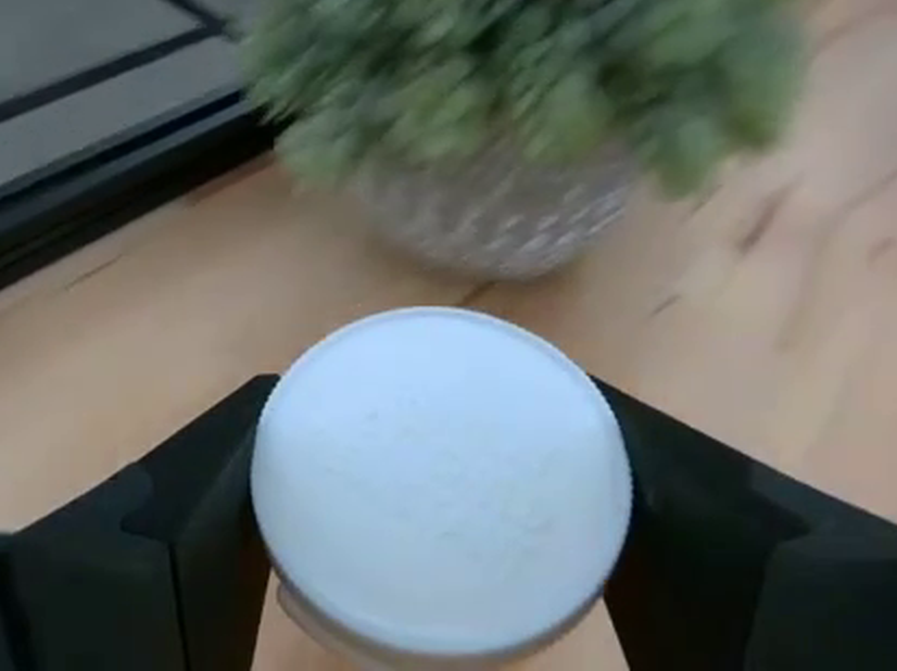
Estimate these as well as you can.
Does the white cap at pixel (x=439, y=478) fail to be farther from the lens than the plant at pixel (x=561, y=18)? yes
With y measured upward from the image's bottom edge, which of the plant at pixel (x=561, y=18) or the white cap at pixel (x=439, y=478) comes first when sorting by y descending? the plant
